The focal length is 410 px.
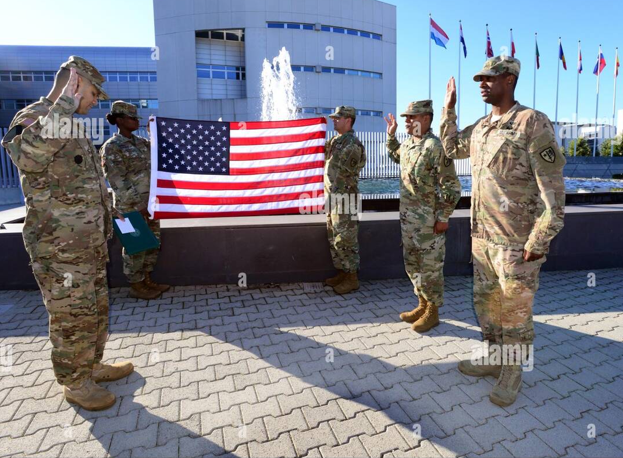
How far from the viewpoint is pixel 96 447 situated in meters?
2.44

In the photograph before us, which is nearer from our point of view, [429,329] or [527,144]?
[527,144]

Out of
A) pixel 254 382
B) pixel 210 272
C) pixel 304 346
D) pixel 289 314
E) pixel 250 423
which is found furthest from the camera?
pixel 210 272

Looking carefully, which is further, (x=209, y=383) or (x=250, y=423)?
(x=209, y=383)

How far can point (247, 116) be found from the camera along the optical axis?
1298 inches

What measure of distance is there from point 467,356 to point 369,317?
116cm

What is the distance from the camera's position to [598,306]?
454 cm

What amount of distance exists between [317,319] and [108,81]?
46.5 m

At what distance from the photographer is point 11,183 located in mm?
15549

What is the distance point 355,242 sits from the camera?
16.3ft

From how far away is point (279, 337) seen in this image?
3.89 meters

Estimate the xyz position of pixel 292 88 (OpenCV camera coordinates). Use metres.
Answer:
(-1.57, -11.79, 34.52)

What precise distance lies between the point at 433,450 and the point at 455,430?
261 mm

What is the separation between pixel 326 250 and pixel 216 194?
1557 millimetres

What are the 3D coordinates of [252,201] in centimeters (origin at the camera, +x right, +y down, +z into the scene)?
(-74, -34, 517)

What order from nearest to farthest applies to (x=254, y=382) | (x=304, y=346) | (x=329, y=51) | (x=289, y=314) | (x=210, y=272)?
(x=254, y=382) → (x=304, y=346) → (x=289, y=314) → (x=210, y=272) → (x=329, y=51)

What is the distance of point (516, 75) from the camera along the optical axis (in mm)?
2746

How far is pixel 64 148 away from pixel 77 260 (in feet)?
2.42

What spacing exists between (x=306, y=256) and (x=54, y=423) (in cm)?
324

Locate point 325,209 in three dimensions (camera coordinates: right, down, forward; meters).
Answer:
(0.18, -0.25, 5.19)

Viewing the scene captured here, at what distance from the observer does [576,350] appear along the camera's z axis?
11.5 feet

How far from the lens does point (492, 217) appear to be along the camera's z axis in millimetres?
2830

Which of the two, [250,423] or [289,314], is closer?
[250,423]
